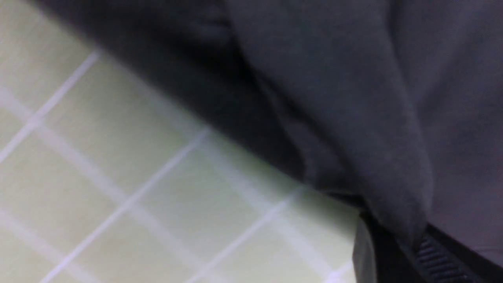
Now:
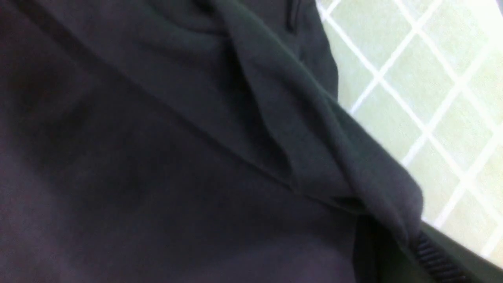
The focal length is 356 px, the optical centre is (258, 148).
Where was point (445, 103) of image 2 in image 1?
out of view
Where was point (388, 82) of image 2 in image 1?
out of view
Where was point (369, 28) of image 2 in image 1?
out of view
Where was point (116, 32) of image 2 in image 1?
out of view
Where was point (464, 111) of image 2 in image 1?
out of view
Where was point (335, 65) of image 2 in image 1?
out of view
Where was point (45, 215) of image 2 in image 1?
out of view
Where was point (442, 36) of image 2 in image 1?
out of view
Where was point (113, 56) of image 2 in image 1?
out of view
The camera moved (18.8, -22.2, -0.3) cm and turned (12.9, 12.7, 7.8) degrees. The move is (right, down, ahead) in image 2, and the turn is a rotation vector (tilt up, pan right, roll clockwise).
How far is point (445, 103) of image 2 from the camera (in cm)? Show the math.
Same point in image 1: out of view, so can't triangulate
Depth ≈ 21.7 cm
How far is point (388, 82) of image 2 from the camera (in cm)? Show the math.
Same point in image 1: out of view, so can't triangulate
Depth ≈ 20.4 cm
